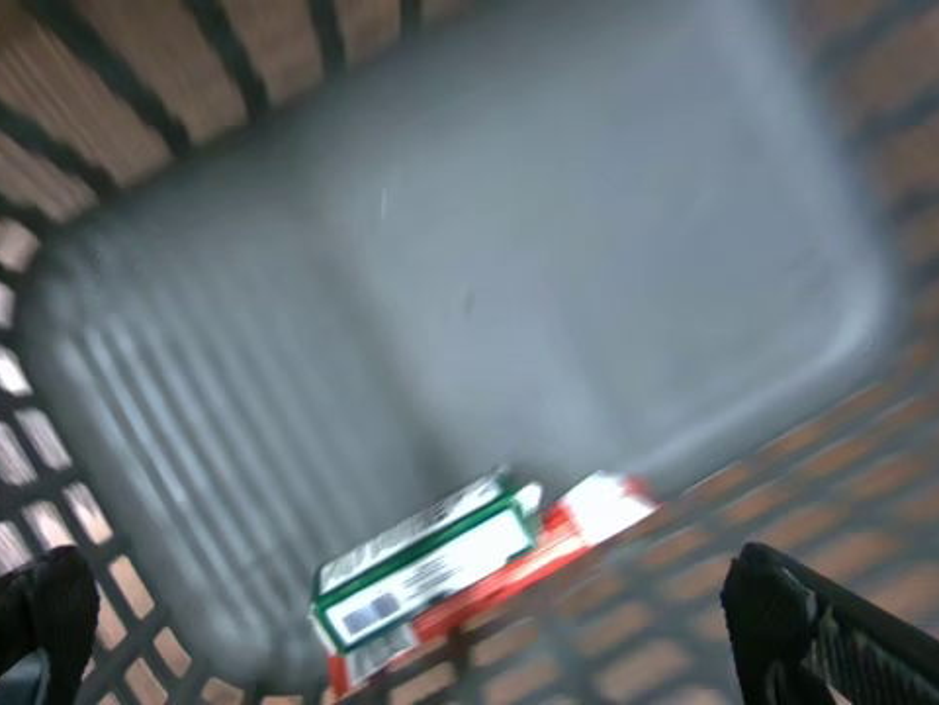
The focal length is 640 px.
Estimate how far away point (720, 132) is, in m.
0.278
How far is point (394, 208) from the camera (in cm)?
28.1
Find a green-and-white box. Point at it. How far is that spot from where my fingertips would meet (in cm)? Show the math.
Where the fingertips would meet: at (407, 579), depth ≈ 9.5 cm
Green-and-white box: at (462, 537), depth ≈ 25.8 cm
Ahead = object depth - fingertip depth = 25.8 - 9.5 = 16.3 cm
Right of the fingertips ≈ 2.1 cm
Down from the fingertips ≈ 4.1 cm
Total distance = sqrt(ahead^2 + right^2 + down^2) = sqrt(16.3^2 + 2.1^2 + 4.1^2) = 16.9 cm
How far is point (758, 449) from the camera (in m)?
0.275
